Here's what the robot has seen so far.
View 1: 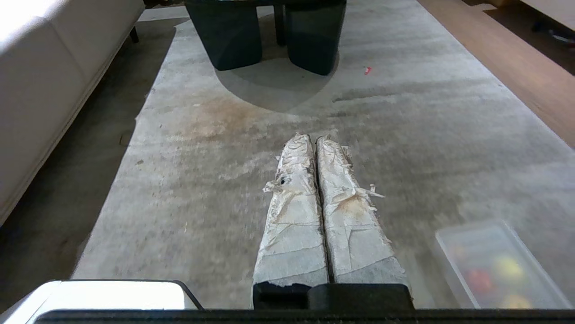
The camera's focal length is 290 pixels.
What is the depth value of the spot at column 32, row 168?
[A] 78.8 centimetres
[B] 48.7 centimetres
A
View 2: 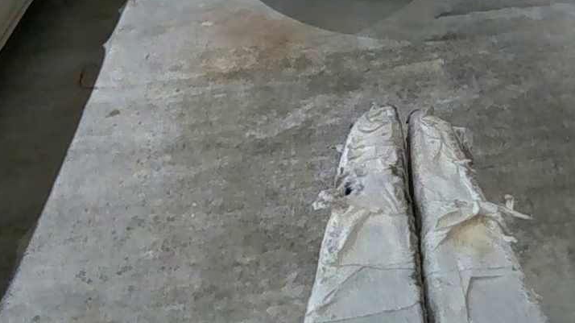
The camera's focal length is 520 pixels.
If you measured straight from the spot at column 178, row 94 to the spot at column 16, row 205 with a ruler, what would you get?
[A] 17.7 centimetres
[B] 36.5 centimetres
B
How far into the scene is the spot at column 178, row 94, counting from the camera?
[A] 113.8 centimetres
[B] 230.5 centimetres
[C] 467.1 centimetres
A
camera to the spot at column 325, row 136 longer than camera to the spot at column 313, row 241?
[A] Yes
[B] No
A
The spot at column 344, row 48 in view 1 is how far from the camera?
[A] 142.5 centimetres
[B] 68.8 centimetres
A
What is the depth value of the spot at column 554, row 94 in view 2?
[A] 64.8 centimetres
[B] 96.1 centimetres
B
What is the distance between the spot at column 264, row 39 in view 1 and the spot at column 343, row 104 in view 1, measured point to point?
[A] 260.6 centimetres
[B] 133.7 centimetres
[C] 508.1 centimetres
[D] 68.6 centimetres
D
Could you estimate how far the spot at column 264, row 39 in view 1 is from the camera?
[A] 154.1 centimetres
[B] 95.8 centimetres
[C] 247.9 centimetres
A
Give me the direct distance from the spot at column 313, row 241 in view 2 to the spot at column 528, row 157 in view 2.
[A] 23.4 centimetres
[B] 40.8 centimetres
B
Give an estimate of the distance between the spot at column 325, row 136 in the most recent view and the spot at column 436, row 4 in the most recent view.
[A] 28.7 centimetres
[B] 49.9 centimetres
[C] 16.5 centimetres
B
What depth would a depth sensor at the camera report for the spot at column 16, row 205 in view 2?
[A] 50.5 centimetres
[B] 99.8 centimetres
B
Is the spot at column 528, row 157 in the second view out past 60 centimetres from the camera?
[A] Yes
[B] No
A
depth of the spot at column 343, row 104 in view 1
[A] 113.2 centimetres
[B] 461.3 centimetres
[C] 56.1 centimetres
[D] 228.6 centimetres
A
